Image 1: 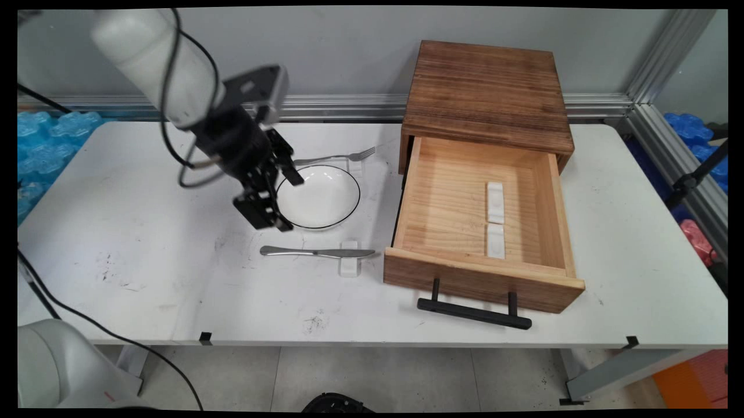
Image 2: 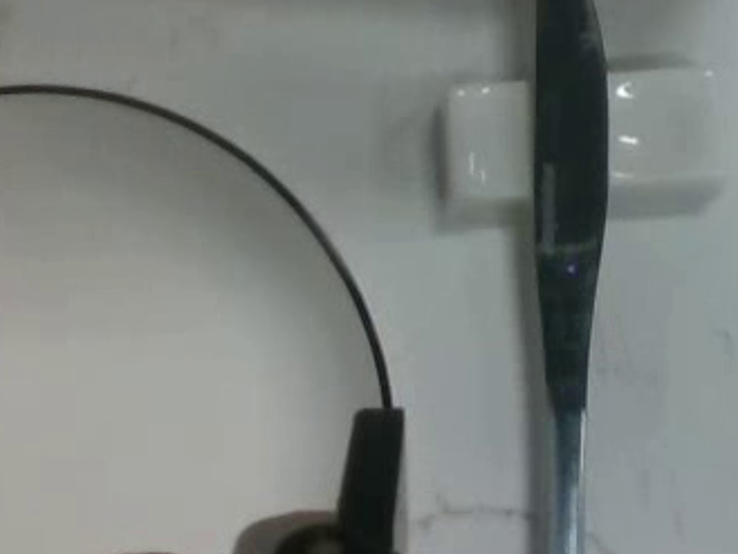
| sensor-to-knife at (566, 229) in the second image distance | 34cm |
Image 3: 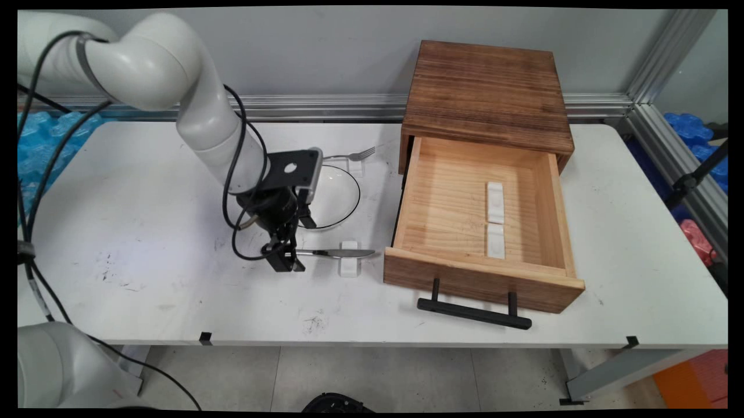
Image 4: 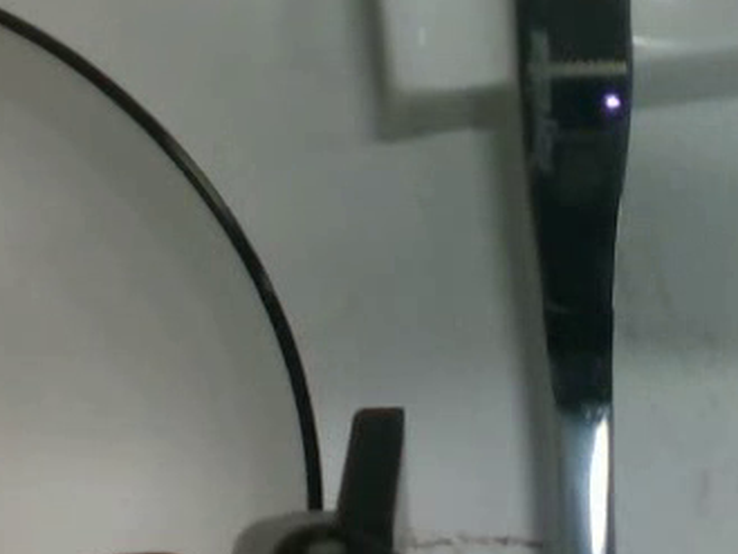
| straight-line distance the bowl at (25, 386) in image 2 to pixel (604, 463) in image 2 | 15cm |
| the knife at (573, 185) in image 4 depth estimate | 22cm |
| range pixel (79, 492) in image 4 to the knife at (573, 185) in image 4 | 10cm |
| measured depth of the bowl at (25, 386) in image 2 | 36cm |
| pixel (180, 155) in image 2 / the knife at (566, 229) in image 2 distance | 10cm |
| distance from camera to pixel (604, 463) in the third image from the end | 35cm |
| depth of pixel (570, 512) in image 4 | 24cm |
